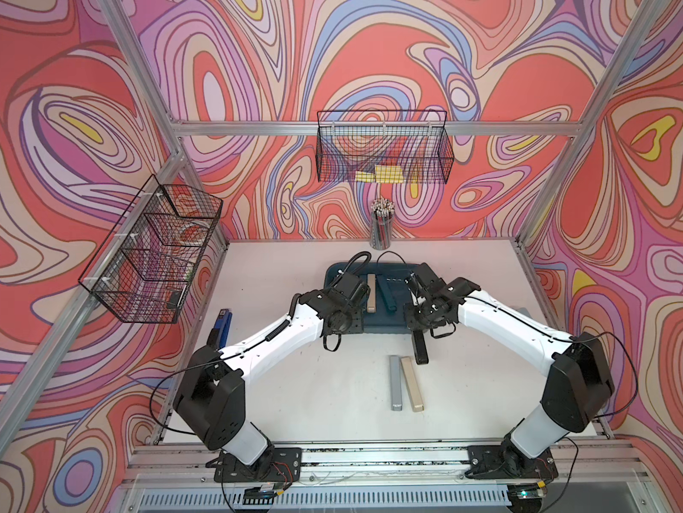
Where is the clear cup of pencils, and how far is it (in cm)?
(382, 222), 109.3 cm
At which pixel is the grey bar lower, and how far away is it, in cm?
(395, 362), 87.8 cm
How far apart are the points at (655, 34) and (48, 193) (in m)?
1.302
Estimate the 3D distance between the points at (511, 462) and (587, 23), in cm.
102.2
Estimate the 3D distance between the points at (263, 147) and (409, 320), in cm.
68.9
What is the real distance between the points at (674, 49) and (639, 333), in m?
0.623
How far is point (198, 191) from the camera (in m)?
0.844
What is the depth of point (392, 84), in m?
0.852
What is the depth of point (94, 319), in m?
0.665
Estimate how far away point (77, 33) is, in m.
0.625
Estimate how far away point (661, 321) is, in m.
0.688
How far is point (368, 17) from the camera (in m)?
0.743
